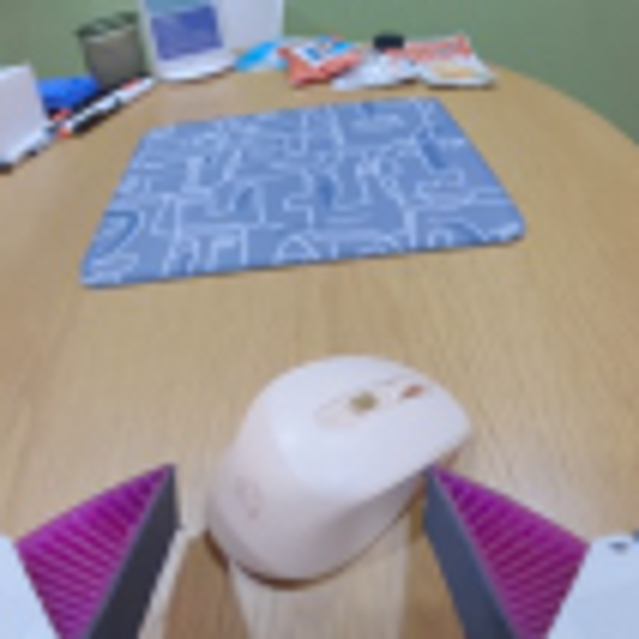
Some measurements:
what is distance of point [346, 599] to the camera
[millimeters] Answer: ~177 mm
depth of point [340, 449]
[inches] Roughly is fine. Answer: ~7 in
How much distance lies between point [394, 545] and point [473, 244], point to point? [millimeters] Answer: ~197 mm
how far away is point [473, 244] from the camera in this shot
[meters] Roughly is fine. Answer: ~0.32 m
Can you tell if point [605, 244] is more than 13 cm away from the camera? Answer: yes
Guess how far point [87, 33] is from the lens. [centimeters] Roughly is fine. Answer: ~56 cm
